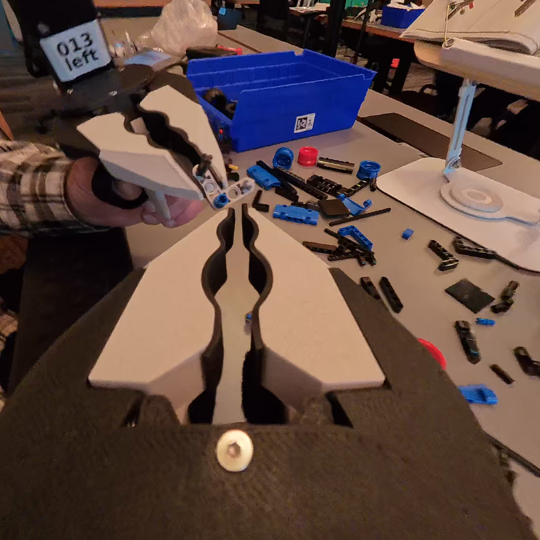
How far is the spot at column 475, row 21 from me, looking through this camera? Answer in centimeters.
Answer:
34 centimeters
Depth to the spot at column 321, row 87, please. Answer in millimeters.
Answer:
491 millimeters
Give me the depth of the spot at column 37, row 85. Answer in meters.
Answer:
2.68 meters
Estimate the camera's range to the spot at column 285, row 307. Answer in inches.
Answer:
3 inches
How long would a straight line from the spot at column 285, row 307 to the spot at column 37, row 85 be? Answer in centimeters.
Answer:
399 centimeters
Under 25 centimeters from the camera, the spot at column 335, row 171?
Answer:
No
